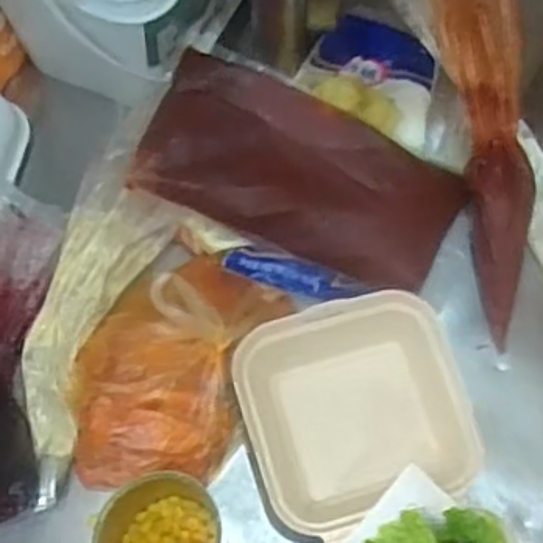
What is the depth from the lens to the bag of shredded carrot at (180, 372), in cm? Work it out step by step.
Edge pixels: (200, 255), (200, 480)
Actual size parallel to the image plane ≈ 15.6 cm
Size in pixels = 480 - 255 = 225 px
Focal length ≈ 880 px
Depth = focal length * actual size / size in pixels = 880 * 15.6 / 225 = 61.0 cm
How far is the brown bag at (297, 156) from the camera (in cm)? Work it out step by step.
Edge pixels: (156, 108), (447, 232)
Actual size parallel to the image plane ≈ 24.2 cm
Size in pixels = sqrt((447 - 156)^2 + (232 - 108)^2) = 316 px
Depth = focal length * actual size / size in pixels = 880 * 24.2 / 316 = 67.4 cm
